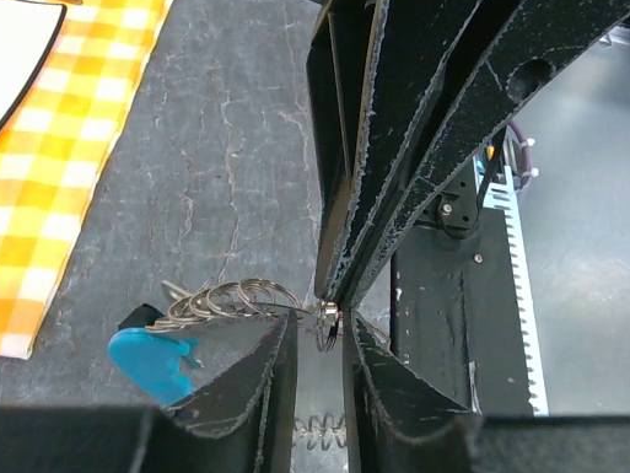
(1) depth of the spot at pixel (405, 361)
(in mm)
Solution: Approx. 377 millimeters
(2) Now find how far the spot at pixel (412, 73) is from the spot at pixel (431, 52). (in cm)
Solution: Approx. 0.6 centimeters
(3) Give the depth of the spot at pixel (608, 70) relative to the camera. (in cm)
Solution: Approx. 62.5 centimeters
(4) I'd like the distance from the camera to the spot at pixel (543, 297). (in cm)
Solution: Approx. 43.1 centimeters
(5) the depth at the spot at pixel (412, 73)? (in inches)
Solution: Approx. 3.9 inches
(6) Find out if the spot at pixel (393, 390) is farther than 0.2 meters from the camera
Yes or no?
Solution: No
